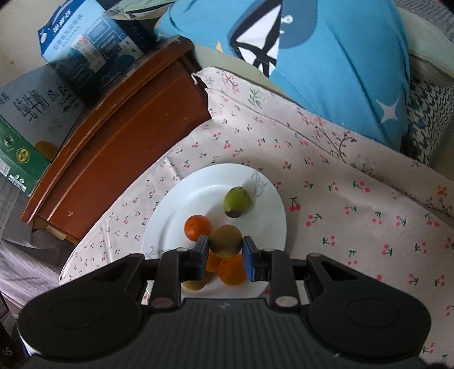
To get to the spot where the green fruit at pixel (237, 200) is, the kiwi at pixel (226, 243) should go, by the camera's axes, 0.013 m to the right, 0.025 m up and 0.094 m forward.
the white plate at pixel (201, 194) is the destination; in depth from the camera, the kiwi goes farther
